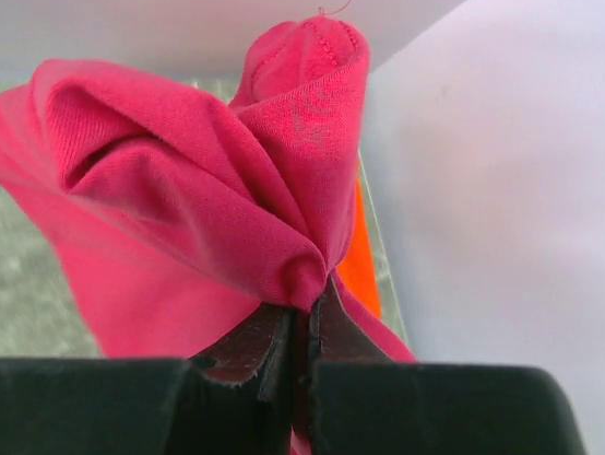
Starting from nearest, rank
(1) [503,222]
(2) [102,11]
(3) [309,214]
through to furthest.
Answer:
(3) [309,214] → (2) [102,11] → (1) [503,222]

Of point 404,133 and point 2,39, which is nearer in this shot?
point 2,39

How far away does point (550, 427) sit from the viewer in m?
0.03

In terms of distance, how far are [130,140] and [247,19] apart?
9.43 inches

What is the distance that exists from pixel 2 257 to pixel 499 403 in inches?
13.87

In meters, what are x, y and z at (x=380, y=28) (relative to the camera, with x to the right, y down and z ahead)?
(0.070, -0.178, 0.382)

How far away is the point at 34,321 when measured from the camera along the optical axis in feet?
1.00

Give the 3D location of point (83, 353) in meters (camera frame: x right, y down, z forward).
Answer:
(-0.159, 0.092, 0.317)

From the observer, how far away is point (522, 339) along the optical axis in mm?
370

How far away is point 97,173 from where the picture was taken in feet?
0.38

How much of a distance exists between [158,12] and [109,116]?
0.21m

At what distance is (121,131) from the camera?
11.6 centimetres

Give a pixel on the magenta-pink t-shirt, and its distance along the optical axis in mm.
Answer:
(182, 188), 113 mm

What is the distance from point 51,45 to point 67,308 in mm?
183

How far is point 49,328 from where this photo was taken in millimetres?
310

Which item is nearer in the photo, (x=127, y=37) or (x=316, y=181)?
(x=316, y=181)

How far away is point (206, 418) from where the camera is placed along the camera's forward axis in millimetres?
41

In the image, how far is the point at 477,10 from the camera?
0.35 meters
